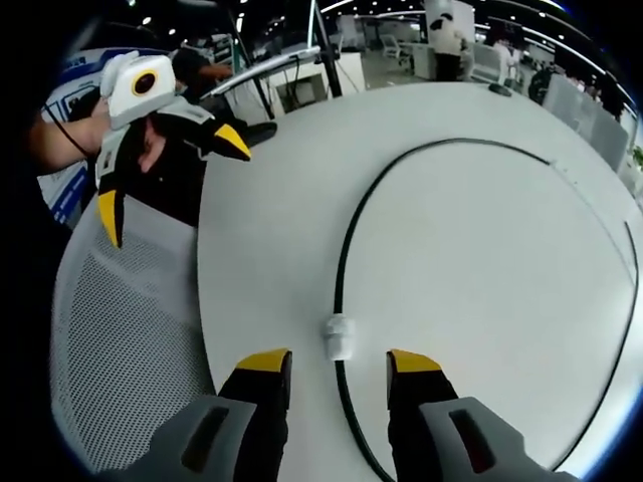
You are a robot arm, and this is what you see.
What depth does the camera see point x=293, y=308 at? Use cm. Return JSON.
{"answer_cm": 16.9}
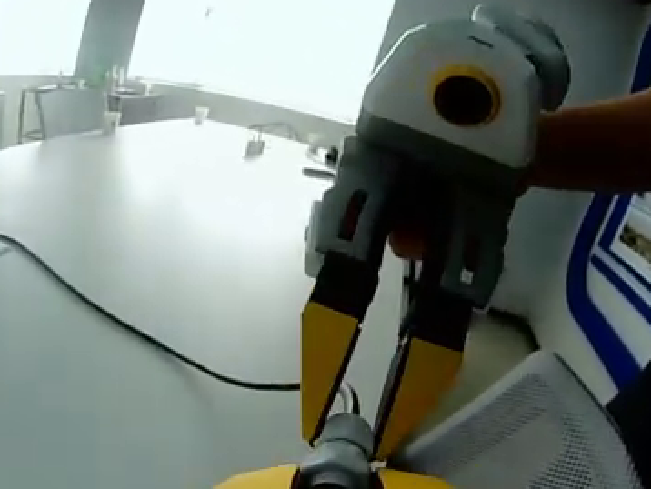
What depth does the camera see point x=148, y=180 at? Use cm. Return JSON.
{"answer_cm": 84.1}
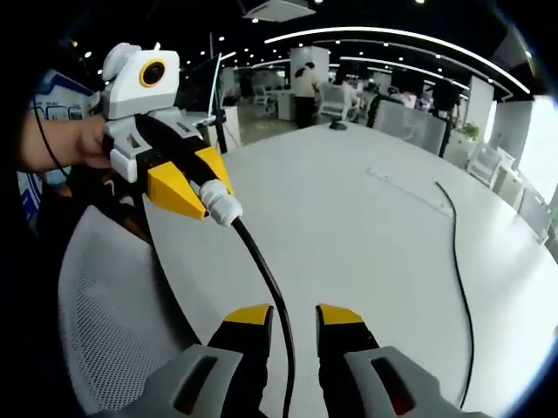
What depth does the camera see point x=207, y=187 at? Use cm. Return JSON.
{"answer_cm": 11.0}
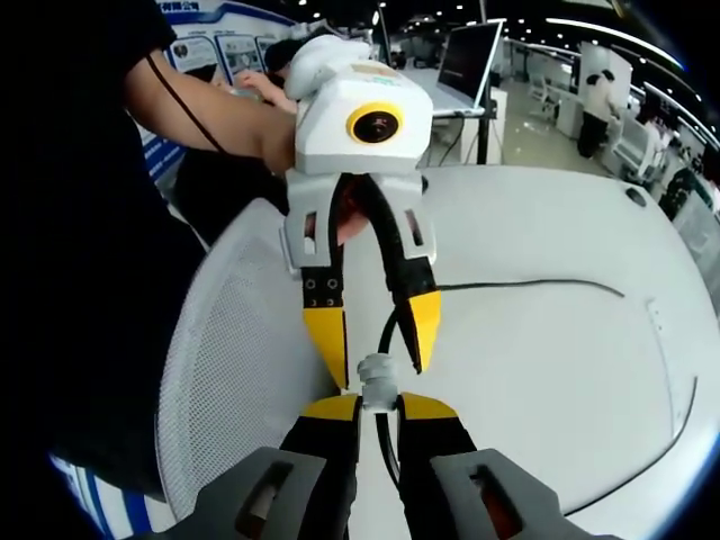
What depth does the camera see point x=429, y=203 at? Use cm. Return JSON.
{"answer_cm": 43.6}
